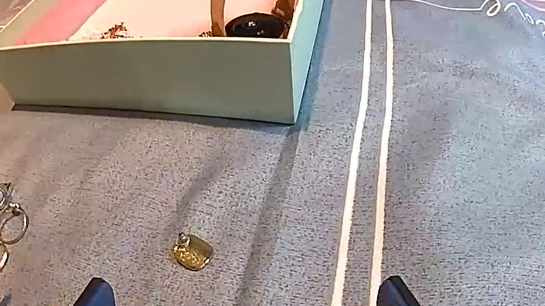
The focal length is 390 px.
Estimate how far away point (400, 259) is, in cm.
13.5
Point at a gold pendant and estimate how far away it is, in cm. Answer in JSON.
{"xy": [192, 256], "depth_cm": 15.0}
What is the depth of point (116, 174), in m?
0.183
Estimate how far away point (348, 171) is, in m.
0.167
